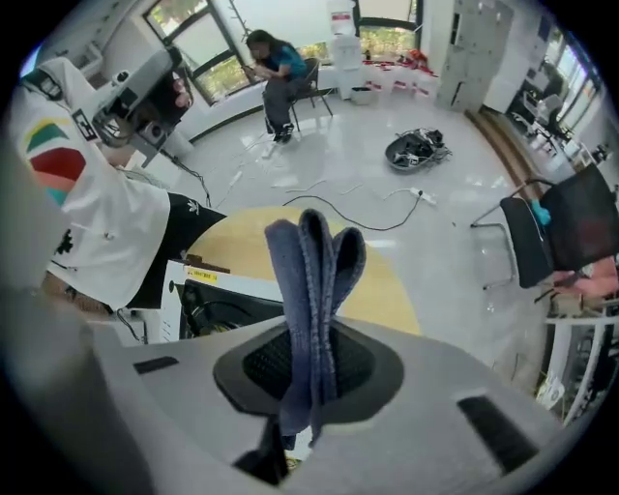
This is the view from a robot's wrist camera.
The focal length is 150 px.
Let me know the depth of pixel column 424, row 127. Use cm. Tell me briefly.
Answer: The camera sees pixel column 424, row 127 at a depth of 110 cm.
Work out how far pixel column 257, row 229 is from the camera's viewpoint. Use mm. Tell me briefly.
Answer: Pixel column 257, row 229 appears at a camera distance of 289 mm.
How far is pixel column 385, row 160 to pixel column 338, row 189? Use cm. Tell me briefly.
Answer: The distance from pixel column 385, row 160 to pixel column 338, row 189 is 53 cm.
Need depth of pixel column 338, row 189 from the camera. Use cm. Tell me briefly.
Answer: From the viewpoint of this photo, pixel column 338, row 189 is 111 cm away.
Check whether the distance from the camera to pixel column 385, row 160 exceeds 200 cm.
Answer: no
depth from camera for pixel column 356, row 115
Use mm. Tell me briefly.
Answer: From where the picture was taken, pixel column 356, row 115 is about 1340 mm away.
